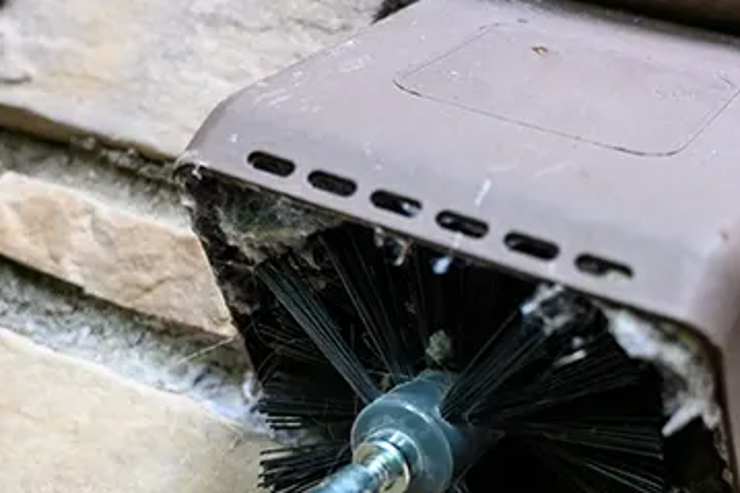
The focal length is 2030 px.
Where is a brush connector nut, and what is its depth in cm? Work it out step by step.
Location: (417, 436)
Edge pixels: (392, 390), (448, 487)
Apparent size = √((448 − 392)² + (487 − 390)²) = 112 px
Real size ≈ 2.6 cm
Distance from the camera = focal length × real size ÷ apparent size = 2030 × 2.6 ÷ 112 = 47.1 cm
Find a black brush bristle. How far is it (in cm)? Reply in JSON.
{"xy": [495, 388], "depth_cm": 46.4}
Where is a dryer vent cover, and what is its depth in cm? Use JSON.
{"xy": [588, 201], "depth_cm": 43.7}
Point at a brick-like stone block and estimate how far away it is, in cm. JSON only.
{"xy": [104, 250], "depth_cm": 56.3}
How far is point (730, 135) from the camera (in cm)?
46.7
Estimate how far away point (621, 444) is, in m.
0.47
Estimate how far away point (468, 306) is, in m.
0.48
